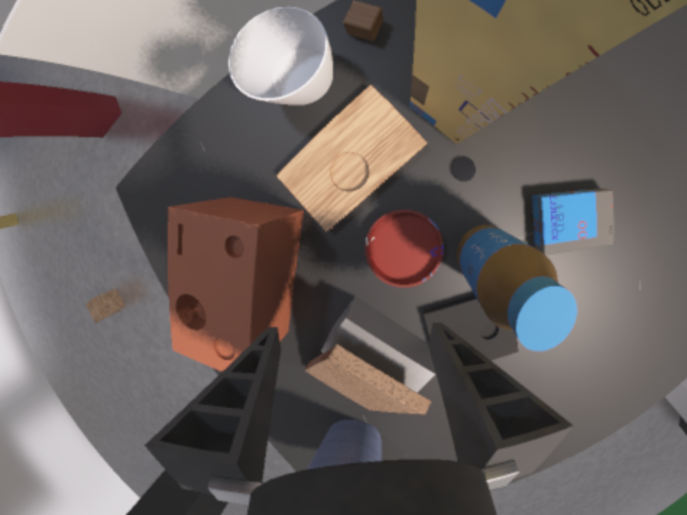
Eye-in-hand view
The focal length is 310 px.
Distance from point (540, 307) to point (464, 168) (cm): 13 centimeters
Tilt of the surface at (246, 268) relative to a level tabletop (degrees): 2°
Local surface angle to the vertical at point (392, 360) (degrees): 90°
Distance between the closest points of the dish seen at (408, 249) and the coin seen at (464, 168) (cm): 4 centimeters
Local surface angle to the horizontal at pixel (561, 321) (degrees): 0°
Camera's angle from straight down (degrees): 18°
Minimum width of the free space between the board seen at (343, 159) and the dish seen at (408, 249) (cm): 2 centimeters
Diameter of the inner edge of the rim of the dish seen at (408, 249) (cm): 5 centimeters
